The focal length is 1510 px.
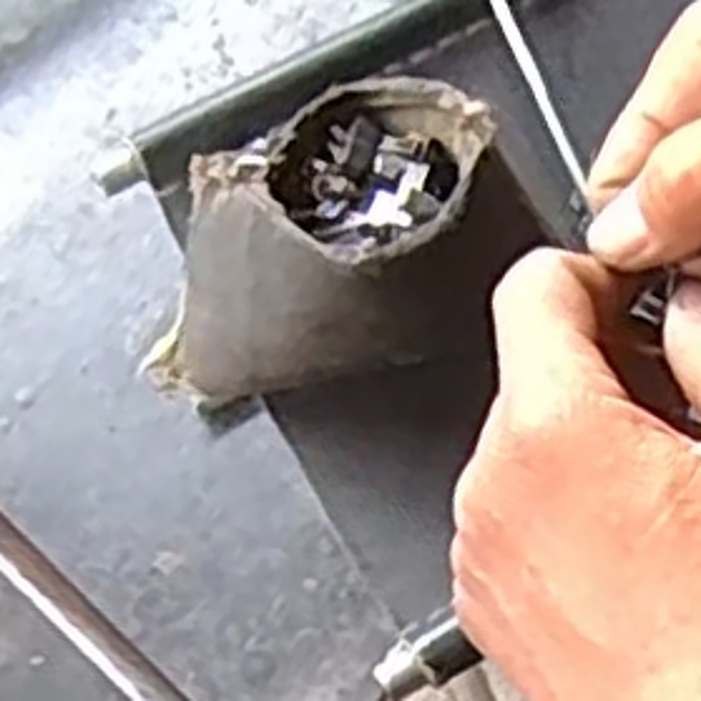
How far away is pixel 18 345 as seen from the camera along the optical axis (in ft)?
2.61

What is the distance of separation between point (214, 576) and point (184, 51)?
1.033 ft

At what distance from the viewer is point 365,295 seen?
486 millimetres

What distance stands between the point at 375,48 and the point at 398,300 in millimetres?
144

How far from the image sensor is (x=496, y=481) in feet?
1.06

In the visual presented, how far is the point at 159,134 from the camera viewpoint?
1.847 ft

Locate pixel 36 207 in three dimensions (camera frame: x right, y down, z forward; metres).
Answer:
(-0.170, -0.078, 0.827)

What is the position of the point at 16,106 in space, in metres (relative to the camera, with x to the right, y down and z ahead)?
(-0.187, -0.137, 0.854)

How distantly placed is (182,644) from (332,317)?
0.28 metres

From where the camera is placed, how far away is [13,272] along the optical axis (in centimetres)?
81.4

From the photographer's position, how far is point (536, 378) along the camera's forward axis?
1.073ft

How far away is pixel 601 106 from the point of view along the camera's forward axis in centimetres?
60.6

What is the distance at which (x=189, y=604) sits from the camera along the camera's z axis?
0.73 meters

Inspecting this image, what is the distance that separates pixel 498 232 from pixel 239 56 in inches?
16.45

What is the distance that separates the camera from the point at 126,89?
33.80 inches

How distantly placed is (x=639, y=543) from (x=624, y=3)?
362mm

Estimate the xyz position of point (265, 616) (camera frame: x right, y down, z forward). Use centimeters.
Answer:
(-4.1, 12.7, 72.2)
